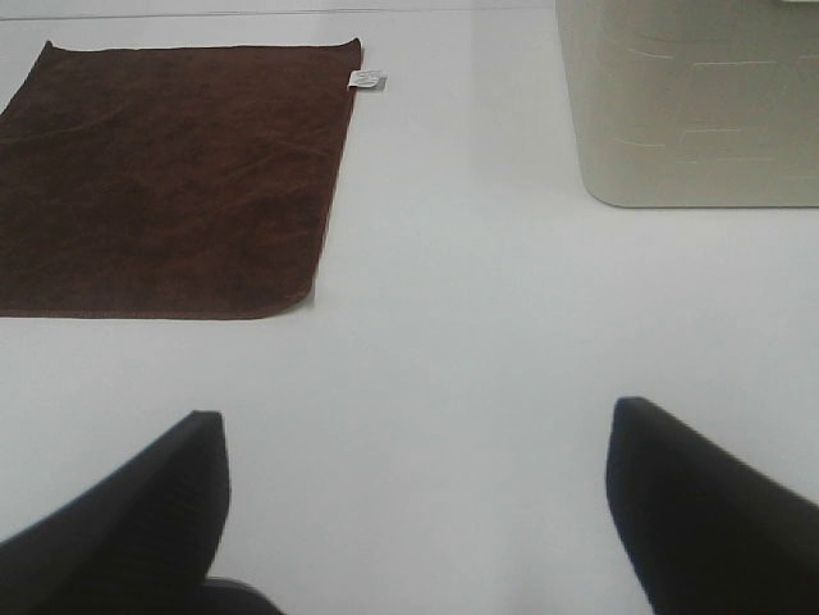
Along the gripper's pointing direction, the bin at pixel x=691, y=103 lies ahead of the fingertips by 0.292 m.
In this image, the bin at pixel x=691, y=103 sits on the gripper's right.
